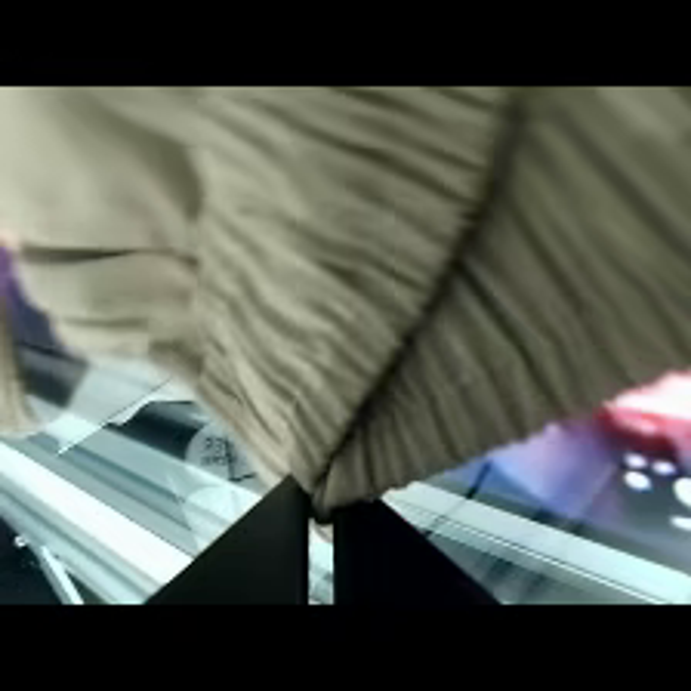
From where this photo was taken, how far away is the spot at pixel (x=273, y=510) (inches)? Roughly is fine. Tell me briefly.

The spot at pixel (x=273, y=510) sits 5 in from the camera.

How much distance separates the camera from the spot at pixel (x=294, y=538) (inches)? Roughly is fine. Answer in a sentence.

The image puts the spot at pixel (x=294, y=538) at a depth of 5 in.

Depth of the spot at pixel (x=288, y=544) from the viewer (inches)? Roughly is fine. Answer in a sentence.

From the lens, the spot at pixel (x=288, y=544) is about 5 in away.

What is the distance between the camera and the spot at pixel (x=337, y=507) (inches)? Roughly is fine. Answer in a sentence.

The distance from the camera to the spot at pixel (x=337, y=507) is 6 in.

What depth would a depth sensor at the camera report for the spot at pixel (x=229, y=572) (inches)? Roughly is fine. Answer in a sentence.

The spot at pixel (x=229, y=572) has a depth from the camera of 4 in.

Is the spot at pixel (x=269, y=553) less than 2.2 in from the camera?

no

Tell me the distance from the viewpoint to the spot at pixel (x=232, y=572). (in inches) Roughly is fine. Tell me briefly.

The depth of the spot at pixel (x=232, y=572) is 4 in.

